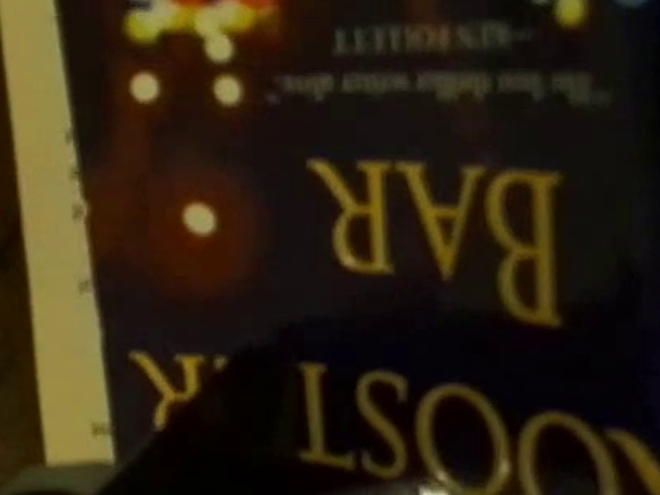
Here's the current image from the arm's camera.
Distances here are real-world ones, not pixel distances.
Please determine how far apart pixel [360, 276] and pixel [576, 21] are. approximately 4.2 cm
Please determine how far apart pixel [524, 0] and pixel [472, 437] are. approximately 5.2 cm
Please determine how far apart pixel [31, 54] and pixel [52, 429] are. approximately 6.3 cm
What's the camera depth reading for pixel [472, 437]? approximately 14.3 cm
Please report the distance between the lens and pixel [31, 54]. approximately 18.0 cm
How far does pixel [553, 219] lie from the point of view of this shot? approximately 13.3 cm
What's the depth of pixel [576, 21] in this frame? approximately 12.6 cm
